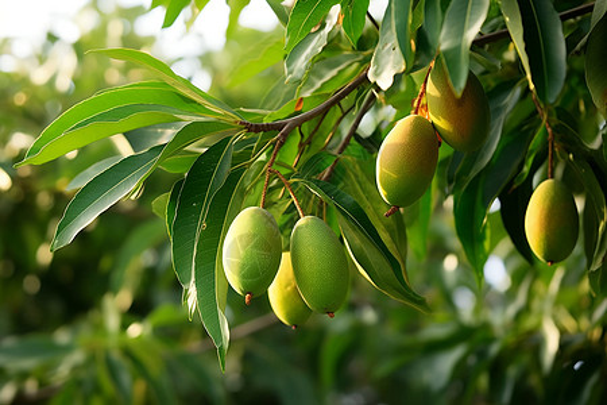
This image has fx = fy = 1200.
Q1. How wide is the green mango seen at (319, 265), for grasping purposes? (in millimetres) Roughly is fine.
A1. 52 mm.

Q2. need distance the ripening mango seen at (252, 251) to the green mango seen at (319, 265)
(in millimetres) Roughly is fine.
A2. 63 mm.

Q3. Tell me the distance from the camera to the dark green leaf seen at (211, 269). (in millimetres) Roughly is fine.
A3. 1198 mm.

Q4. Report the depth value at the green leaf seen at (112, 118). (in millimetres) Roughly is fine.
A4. 1201 mm.

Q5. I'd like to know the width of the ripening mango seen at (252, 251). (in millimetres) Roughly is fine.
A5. 53 mm.

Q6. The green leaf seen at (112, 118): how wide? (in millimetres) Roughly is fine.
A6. 43 mm.

